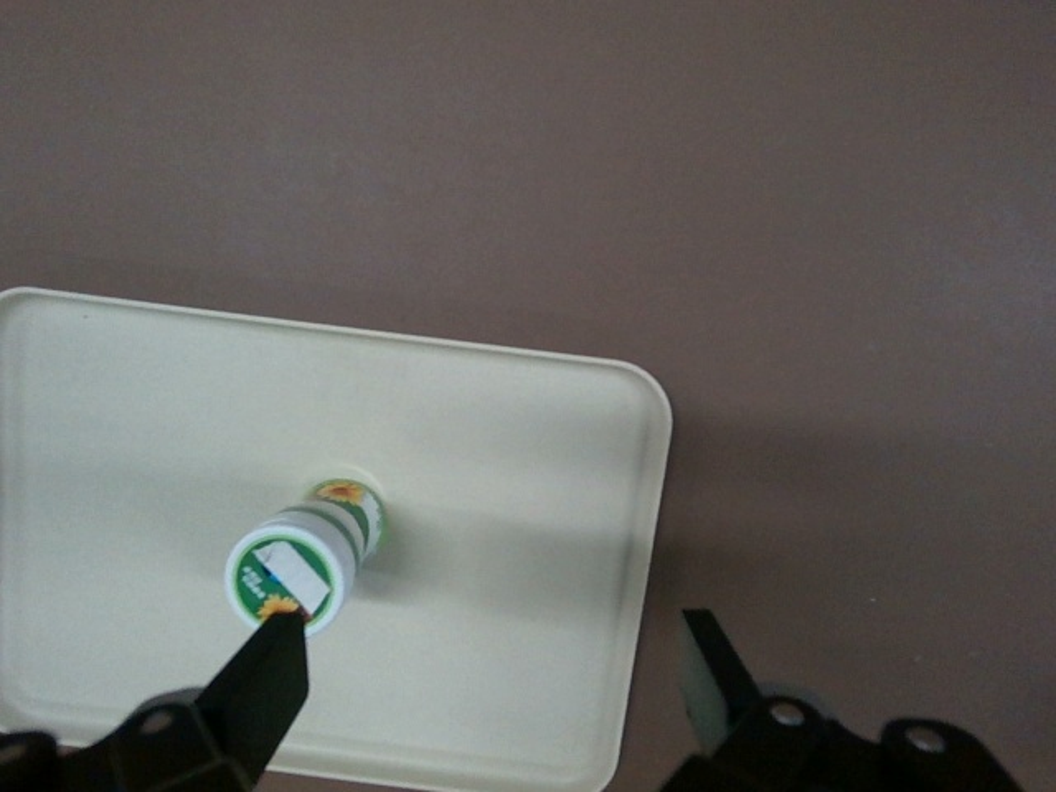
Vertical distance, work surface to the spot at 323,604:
8.3 cm
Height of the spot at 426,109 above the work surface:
0.0 cm
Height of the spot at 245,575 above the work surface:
8.4 cm
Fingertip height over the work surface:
20.3 cm
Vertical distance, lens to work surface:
34.9 cm
